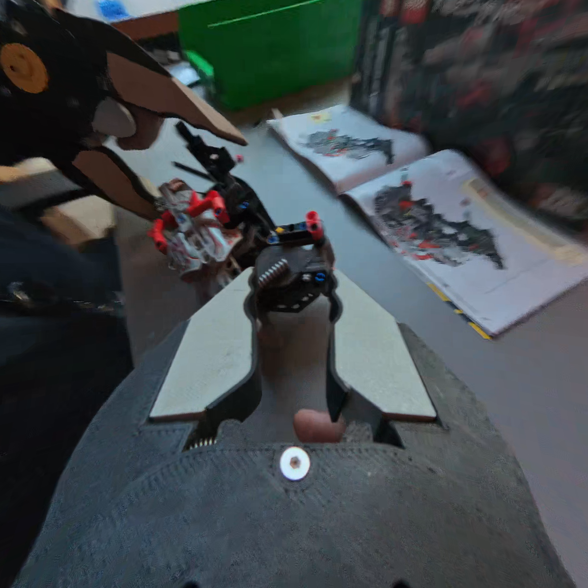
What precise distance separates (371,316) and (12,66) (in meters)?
0.28

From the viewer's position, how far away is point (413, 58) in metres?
0.27

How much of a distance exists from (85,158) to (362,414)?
0.26 metres

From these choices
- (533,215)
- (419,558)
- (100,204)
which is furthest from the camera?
(100,204)

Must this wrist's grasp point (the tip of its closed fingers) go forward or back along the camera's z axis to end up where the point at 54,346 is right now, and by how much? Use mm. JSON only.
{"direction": "forward", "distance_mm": 26}

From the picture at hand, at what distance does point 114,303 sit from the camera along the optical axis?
9.11 inches

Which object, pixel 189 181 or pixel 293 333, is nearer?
pixel 293 333

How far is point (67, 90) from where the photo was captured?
17.2 cm

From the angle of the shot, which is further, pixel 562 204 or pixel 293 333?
pixel 562 204

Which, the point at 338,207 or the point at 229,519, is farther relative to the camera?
the point at 338,207

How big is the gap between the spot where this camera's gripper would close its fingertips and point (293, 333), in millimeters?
56

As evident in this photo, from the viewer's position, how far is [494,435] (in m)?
0.06

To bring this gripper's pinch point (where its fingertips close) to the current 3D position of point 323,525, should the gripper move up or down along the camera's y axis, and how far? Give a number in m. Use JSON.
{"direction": "down", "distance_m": 0.053}

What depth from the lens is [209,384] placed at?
70 mm

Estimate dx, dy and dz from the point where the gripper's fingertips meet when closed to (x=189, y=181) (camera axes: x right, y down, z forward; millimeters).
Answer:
(-133, -130, 161)

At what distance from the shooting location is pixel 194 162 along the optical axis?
338 mm

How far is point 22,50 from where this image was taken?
0.524 ft

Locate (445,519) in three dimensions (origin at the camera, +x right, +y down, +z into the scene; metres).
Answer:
(0.026, 0.039, 0.043)

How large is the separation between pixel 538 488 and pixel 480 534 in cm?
14.4

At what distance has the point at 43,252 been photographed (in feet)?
0.70

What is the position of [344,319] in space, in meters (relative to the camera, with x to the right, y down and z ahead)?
(0.020, 0.010, 0.094)

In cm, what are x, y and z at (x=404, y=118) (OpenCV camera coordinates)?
(13.7, -21.8, 30.6)

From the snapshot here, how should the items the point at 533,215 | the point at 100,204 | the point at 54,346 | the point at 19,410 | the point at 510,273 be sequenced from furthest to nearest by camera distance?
1. the point at 100,204
2. the point at 533,215
3. the point at 510,273
4. the point at 54,346
5. the point at 19,410

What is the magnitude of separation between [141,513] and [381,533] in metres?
0.04

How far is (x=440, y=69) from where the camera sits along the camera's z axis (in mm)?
247

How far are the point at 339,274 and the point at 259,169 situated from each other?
25.1 centimetres

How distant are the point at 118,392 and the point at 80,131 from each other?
0.730 ft
